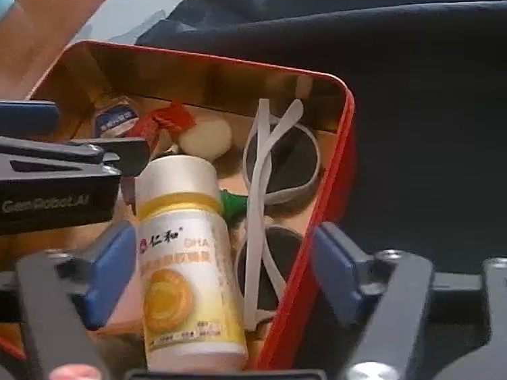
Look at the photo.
If the dark cloth @ (490,144) were pushed directly away from the centre of the photo, which way would it move in the image, left or right? Answer: right
Counting pixel columns from the left edge, does the dark cloth @ (490,144) come before the middle column? Answer: no
